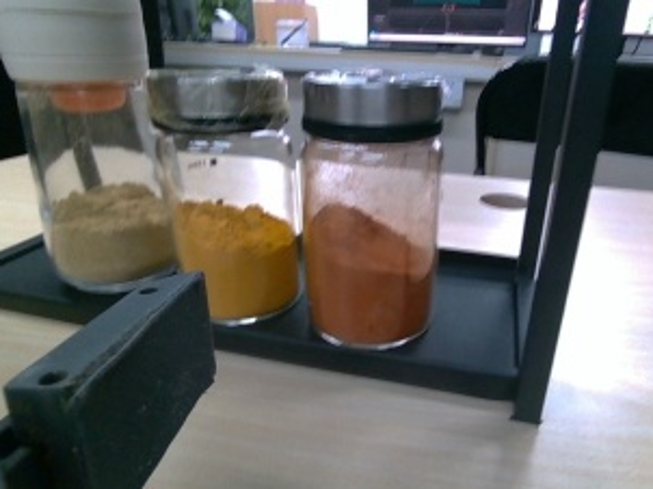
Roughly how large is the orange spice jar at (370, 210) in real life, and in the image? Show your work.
Real size: about 13.9 cm
Endpoints: (365, 349), (375, 72)
Size in the image = sqrt((375 - 365)^2 + (349 - 72)^2) = 277 px
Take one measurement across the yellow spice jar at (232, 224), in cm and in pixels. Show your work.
Real size: about 13.6 cm
Endpoints: (214, 69), (245, 323)
Size in the image = sqrt((245 - 214)^2 + (323 - 69)^2) = 256 px
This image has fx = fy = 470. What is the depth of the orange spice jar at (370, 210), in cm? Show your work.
Distance from the camera = focal length * real size / size in the image = 470 * 13.9 / 277 = 23.6 cm
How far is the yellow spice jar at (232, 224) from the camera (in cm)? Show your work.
Distance from the camera = focal length * real size / size in the image = 470 * 13.6 / 256 = 25.0 cm
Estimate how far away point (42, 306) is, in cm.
28.6
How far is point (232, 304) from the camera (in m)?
0.266
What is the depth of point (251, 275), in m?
0.260
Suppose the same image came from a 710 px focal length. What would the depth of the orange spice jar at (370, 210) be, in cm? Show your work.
Distance from the camera = focal length * real size / size in the image = 710 * 13.9 / 277 = 35.6 cm
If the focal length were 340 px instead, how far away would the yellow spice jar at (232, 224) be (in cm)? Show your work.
Distance from the camera = focal length * real size / size in the image = 340 * 13.6 / 256 = 18.1 cm
